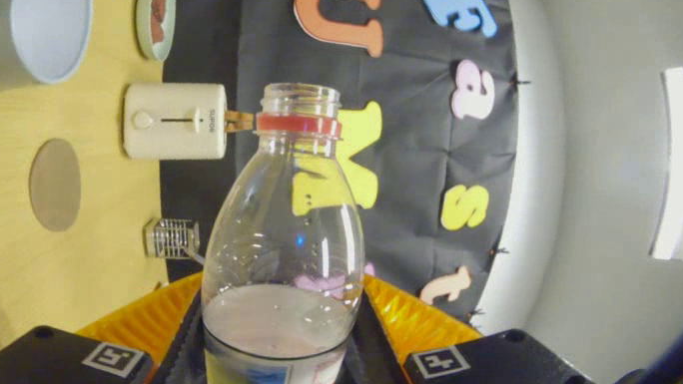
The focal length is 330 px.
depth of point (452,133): 112.6 centimetres
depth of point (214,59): 71.0 centimetres
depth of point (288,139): 10.4 centimetres
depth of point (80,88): 24.1 centimetres
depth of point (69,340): 5.7 centimetres
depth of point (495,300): 158.3 centimetres
